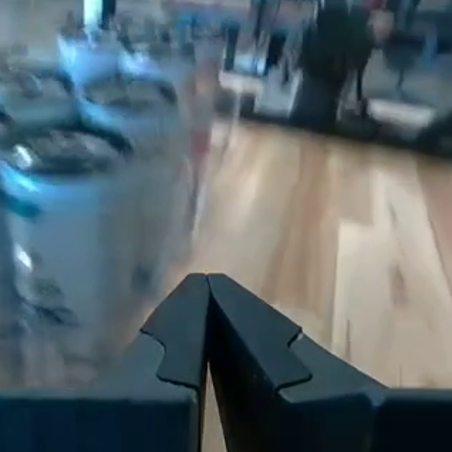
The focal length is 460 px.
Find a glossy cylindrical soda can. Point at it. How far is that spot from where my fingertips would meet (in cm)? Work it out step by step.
Where the fingertips would meet: at (212, 295), depth ≈ 11.0 cm
Glossy cylindrical soda can: at (70, 181), depth ≈ 18.5 cm
Ahead = object depth − fingertip depth = 18.5 − 11.0 = 7.5 cm
Right of the fingertips ≈ -5.0 cm
Down from the fingertips ≈ -3.3 cm
Straight-line distance = √(ahead² + right² + down²) = √(7.5² + (-5.0)² + (-3.3)²) = 9.6 cm
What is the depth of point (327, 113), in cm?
61.5
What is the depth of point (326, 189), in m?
0.50
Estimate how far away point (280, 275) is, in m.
0.38
